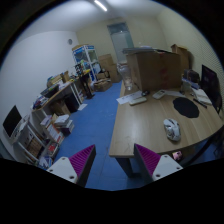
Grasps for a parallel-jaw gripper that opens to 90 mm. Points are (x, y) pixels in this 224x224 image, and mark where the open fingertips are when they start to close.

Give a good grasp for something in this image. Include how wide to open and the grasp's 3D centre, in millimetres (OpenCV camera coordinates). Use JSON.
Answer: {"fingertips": [[165, 135], [181, 131]], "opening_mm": 87, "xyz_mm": [261, 93, 295]}

